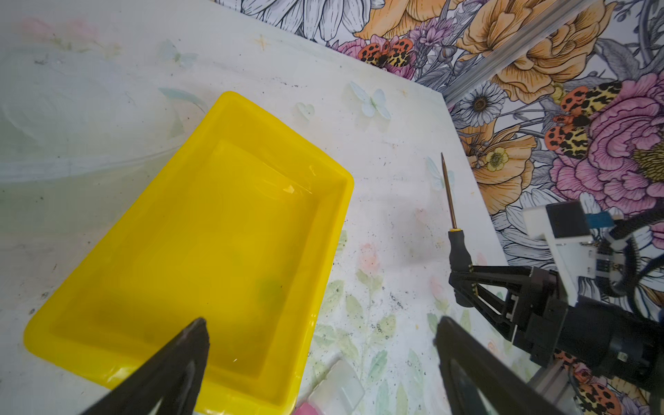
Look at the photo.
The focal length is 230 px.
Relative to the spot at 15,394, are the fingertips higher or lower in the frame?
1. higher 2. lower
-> 1. higher
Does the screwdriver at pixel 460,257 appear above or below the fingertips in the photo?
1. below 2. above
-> 2. above
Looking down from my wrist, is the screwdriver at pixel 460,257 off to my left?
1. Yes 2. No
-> 2. No
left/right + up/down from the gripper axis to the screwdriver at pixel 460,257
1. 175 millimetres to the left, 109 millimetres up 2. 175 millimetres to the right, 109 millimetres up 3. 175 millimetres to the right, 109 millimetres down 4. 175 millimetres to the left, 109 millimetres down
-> 3. 175 millimetres to the right, 109 millimetres down
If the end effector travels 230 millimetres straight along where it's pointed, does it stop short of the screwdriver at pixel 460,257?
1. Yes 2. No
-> 2. No
